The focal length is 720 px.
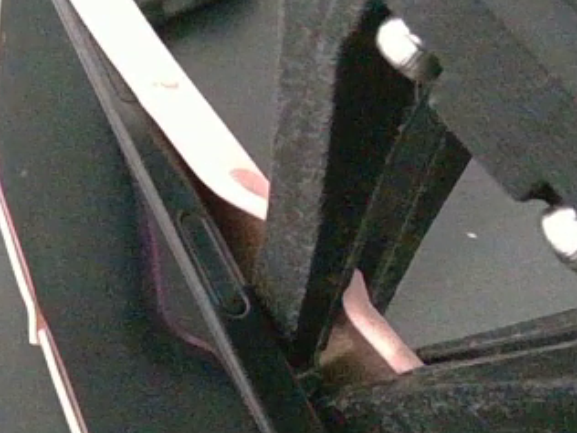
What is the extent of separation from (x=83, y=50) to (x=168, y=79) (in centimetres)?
1.5

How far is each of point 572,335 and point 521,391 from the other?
0.057ft

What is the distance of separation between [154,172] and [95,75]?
2.2 centimetres

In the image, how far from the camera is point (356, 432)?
3.35 inches

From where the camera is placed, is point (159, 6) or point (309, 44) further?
point (159, 6)

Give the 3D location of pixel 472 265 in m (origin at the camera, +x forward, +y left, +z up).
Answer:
(0.186, -0.046, -0.013)

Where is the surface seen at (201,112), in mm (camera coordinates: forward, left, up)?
(108, 13, 16)

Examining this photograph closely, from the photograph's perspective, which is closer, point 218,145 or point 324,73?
point 324,73

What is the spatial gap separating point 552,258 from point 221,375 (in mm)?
124

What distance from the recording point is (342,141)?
0.075 meters

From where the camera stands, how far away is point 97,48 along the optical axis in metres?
0.113

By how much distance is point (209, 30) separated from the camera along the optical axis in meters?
0.233

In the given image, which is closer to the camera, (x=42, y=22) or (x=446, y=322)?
(x=42, y=22)

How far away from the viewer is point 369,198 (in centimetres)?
8.4

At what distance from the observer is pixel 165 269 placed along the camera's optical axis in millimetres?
100

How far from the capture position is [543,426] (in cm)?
6.3

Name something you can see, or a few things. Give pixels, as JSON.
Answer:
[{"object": "phone", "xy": [83, 324]}]

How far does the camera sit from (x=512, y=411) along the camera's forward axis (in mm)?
65
